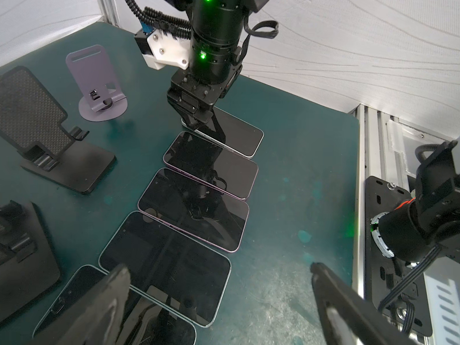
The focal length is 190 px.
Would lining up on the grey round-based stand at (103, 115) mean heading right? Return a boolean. False
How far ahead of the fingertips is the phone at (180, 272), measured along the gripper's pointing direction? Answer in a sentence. The forward distance from the fingertips along the gripper's pointing direction to the phone at (180, 272) is 9.0 centimeters.
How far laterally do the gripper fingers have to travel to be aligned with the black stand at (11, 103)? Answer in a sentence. Compared with the fingertips, the black stand at (11, 103) sits off to the side by 22.2 centimeters to the left.
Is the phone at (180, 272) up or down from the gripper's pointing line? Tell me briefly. Go down.
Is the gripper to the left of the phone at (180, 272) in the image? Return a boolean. False
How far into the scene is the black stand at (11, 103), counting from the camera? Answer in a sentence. Looking through the camera, the black stand at (11, 103) is about 20.7 centimeters away.
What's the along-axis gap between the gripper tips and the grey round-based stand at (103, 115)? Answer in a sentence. To be level with the grey round-based stand at (103, 115), the gripper must still advance 29.1 centimeters.
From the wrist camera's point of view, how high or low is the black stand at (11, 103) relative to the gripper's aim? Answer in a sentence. In the eye-in-hand camera, the up/down gap between the gripper's aim and the black stand at (11, 103) is 5.0 centimeters up.
